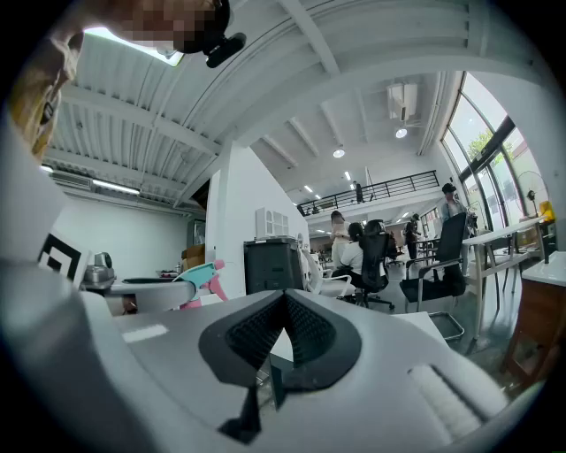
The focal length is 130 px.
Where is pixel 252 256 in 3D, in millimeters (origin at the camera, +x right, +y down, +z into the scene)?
(-344, 339, 1401)

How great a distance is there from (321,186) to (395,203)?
11.489ft

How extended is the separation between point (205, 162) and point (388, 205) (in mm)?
5679

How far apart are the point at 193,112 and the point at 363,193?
5.996 meters

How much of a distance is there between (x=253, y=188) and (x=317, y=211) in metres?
4.128

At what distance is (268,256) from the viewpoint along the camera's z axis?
134.1 cm

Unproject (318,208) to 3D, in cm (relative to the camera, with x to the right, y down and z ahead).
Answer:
(170.3, -81.2, 644.0)

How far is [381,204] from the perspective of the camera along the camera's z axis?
4333 mm

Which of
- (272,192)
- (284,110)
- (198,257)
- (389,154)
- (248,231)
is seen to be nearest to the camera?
(284,110)

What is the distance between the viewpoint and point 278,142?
17.333ft

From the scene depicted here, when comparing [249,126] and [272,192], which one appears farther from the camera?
[272,192]

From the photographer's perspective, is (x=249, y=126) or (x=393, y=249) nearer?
(x=249, y=126)

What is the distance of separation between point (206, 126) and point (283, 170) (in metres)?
5.793

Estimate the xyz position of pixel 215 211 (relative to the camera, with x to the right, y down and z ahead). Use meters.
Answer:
(-1.141, -0.214, 2.060)

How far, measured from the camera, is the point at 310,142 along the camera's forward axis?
5.152 metres

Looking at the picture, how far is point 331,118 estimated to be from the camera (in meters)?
3.811

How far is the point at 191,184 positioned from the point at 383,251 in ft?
11.397

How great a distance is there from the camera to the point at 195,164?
216.5 cm

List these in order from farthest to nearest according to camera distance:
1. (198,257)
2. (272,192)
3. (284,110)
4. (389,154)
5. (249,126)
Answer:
(389,154) > (272,192) > (198,257) > (249,126) > (284,110)

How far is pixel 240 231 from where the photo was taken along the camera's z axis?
145.0cm

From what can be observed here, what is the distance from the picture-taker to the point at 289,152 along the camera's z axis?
232.04 inches

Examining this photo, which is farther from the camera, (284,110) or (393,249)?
(393,249)

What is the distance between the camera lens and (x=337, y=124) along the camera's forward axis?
4.048 meters
